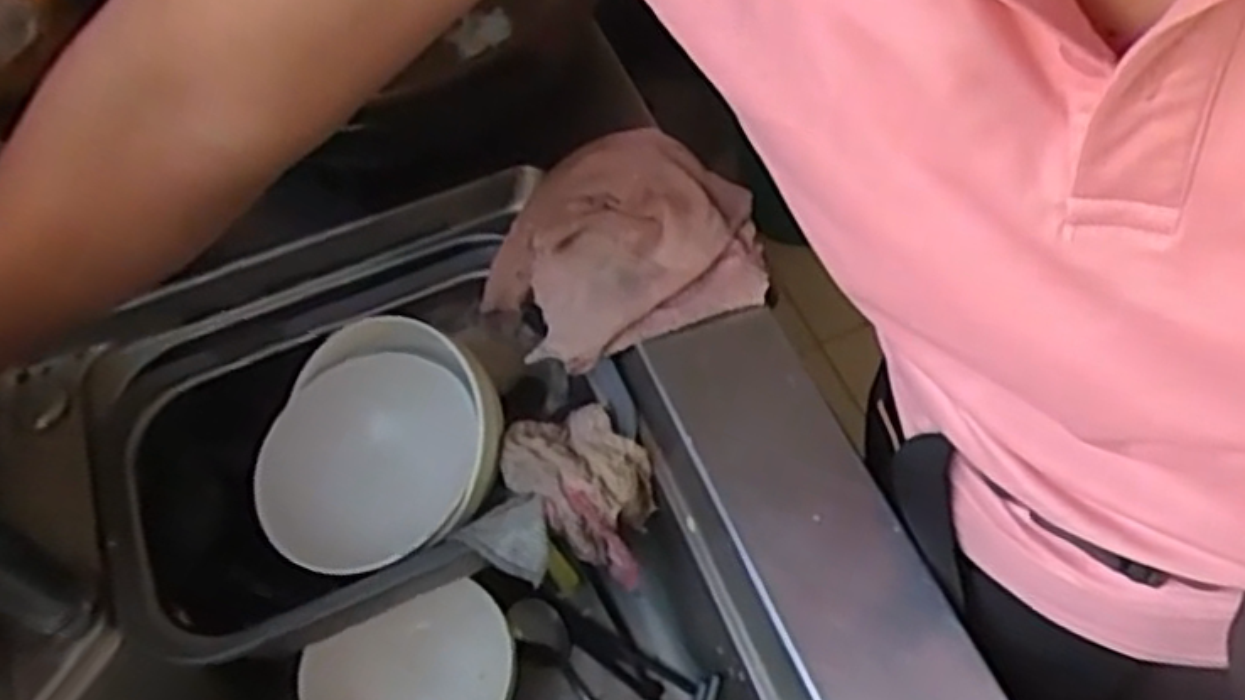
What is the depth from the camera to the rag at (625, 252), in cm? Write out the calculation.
Edge pixels: (481, 301), (751, 199)
Physical size across the view ≈ 20.0 cm
Size in the image = √((751 - 481)² + (301 - 199)²) = 289 px
Focal length ≈ 1050 px
Distance from the camera = focal length × physical size / size in the image = 1050 × 20.0 / 289 = 72.7 cm
